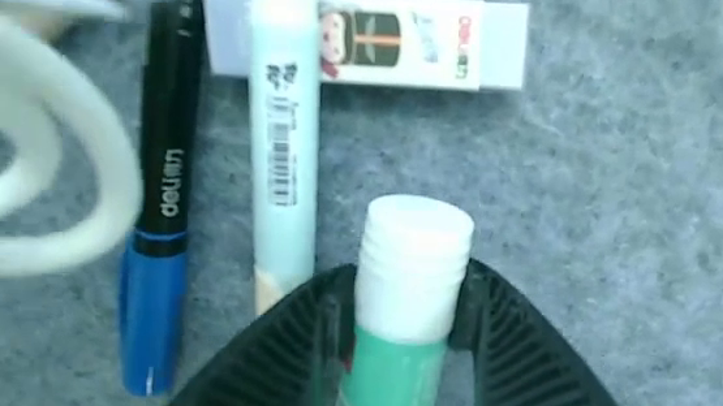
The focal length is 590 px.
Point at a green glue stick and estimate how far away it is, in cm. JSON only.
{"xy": [414, 247], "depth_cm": 10.8}
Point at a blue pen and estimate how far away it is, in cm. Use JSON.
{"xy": [154, 283], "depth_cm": 12.8}
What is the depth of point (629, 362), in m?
0.142
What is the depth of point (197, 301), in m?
0.142
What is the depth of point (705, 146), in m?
0.127
